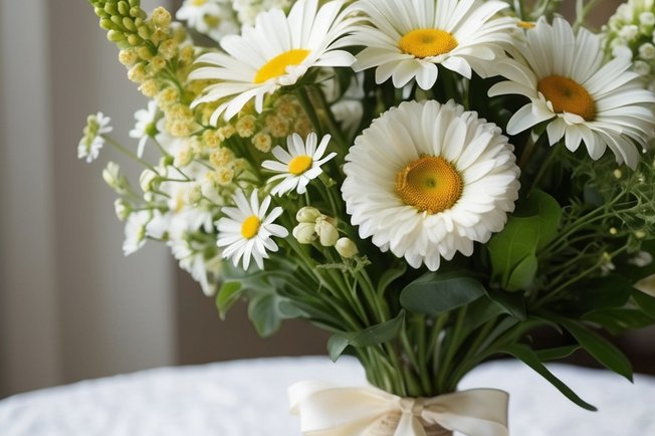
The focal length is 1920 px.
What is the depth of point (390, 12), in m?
0.817
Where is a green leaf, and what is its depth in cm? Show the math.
Location: (524, 240)
Edge pixels: (500, 285), (549, 194)
Span in the image = √((549 - 500)² + (285 - 194)²) = 103 px
Actual span ≈ 4.3 cm
Distance from the camera = focal length · actual span / span in the image = 1920 · 4.3 / 103 = 80.2 cm
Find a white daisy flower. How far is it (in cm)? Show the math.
Location: (430, 182)
Edge pixels: (342, 194), (516, 169)
Span in the image = √((516 - 342)² + (194 - 169)²) = 176 px
Actual span ≈ 7.2 cm
Distance from the camera = focal length · actual span / span in the image = 1920 · 7.2 / 176 = 78.5 cm
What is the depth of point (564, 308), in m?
0.859
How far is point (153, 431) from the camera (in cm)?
110.7
